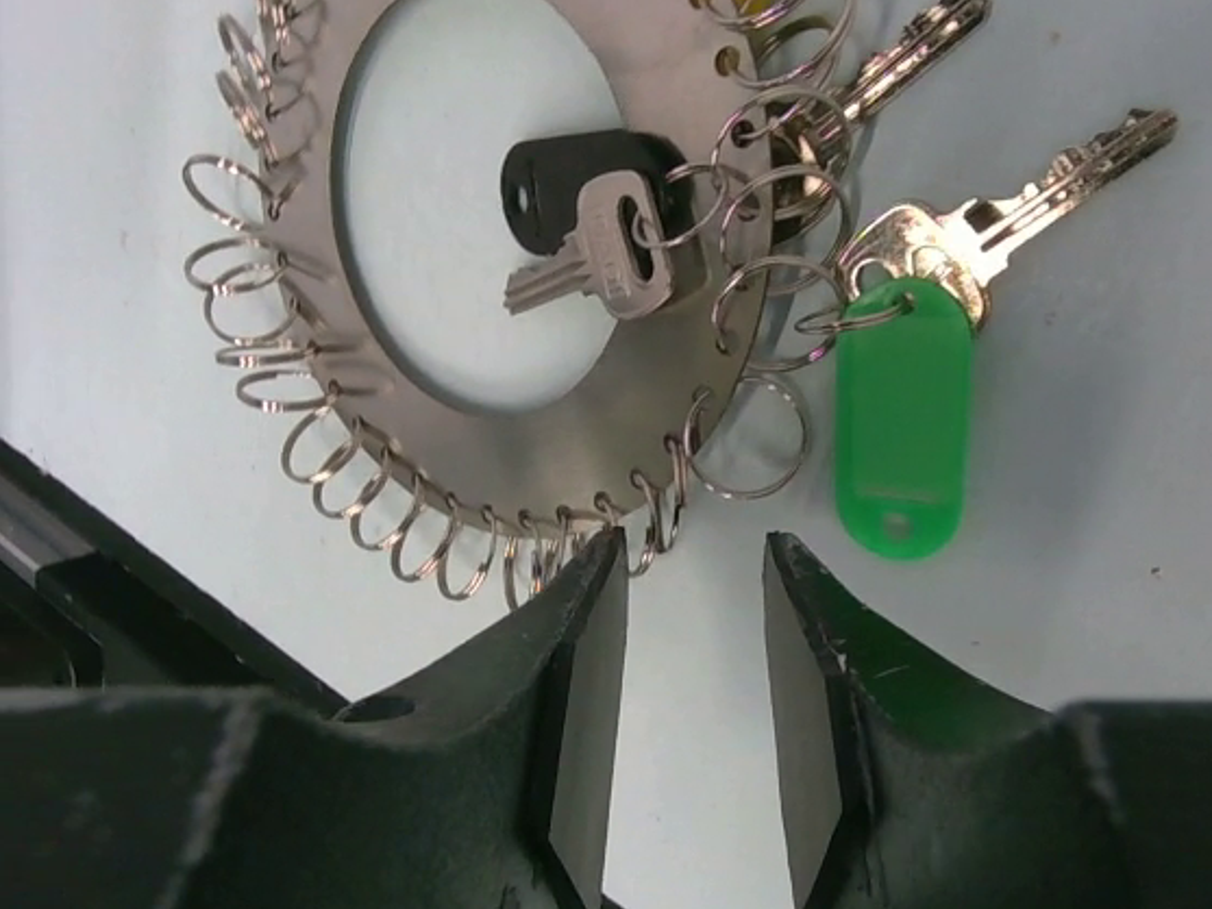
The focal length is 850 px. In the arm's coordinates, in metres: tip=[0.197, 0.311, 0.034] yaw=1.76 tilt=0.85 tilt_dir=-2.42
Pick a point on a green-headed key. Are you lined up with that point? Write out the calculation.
Green-headed key: at (906, 331)
Where the gripper would land if lowered vertically: (751, 525)
Gap right in the image ≈ 0.032 m
Gap up in the image ≈ 0.039 m
Image right, in the arm's axes = (cos(yaw), sin(yaw)) = (cos(1.76), sin(1.76)) = (-0.188, 0.982)
Image up, in the arm's axes = (-sin(yaw), cos(yaw)) = (-0.982, -0.188)
Move = gap right * image right + gap up * image up = 0.032 * (-0.188, 0.982) + 0.039 * (-0.982, -0.188) = (-0.044, 0.024) m
Goal = tip + move = (0.197, 0.311) + (-0.044, 0.024) = (0.153, 0.335) m
Distance to move = sqrt((-0.044)^2 + 0.024^2) = 0.050 m
Lined up (within 0.02 m)? 0.050 >= 0.02, so no
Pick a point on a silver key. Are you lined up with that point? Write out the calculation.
Silver key: at (597, 257)
Where the gripper would land if lowered vertically: (751, 525)
Gap right in the image ≈ -0.028 m
Gap up in the image ≈ 0.052 m
Image right, in the arm's axes = (cos(yaw), sin(yaw)) = (cos(1.76), sin(1.76)) = (-0.188, 0.982)
Image up, in the arm's axes = (-sin(yaw), cos(yaw)) = (-0.982, -0.188)
Move = gap right * image right + gap up * image up = -0.028 * (-0.188, 0.982) + 0.052 * (-0.982, -0.188) = (-0.046, -0.037) m
Goal = tip + move = (0.197, 0.311) + (-0.046, -0.037) = (0.151, 0.274) m
Distance to move = sqrt((-0.046)^2 + (-0.037)^2) = 0.059 m
Lined up (within 0.02 m)? 0.059 >= 0.02, so no
